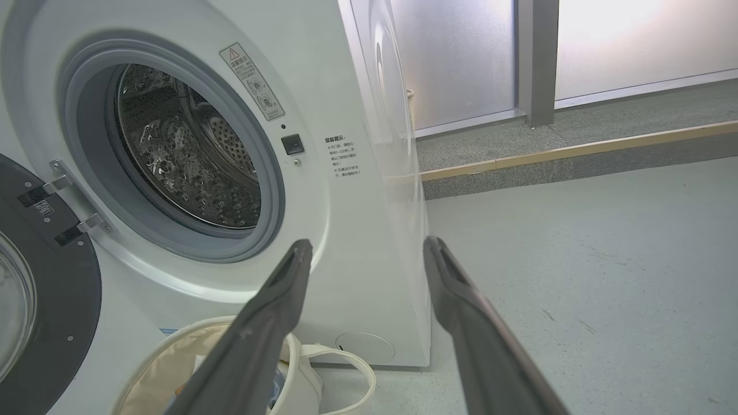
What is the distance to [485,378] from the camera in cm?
6.2

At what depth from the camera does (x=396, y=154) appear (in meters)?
0.42

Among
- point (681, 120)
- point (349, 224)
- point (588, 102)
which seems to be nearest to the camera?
point (349, 224)

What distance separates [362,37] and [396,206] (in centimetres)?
20.0

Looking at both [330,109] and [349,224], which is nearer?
[330,109]

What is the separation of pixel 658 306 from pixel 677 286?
3.07 inches

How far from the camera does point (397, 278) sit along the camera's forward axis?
39.9 cm

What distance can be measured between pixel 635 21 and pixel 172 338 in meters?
1.64

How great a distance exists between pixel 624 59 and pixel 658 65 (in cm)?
13.0

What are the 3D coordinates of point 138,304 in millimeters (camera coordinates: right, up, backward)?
(-481, -207, -588)

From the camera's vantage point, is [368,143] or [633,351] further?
[633,351]

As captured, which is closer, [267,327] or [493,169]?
[267,327]

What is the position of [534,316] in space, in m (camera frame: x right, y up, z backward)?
(0.348, -0.227, -0.578)

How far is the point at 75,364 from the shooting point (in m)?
0.42

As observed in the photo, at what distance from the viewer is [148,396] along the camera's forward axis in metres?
0.45

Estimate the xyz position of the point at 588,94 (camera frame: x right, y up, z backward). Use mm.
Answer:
(886, 448, -1098)

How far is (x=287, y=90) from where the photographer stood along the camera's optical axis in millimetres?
288

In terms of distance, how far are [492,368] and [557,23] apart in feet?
4.05

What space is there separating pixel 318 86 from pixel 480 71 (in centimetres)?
110.0

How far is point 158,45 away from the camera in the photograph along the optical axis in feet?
0.96

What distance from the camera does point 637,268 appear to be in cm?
60.6

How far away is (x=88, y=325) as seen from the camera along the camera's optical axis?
441 millimetres

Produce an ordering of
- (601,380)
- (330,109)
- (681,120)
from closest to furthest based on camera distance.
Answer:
1. (330,109)
2. (601,380)
3. (681,120)
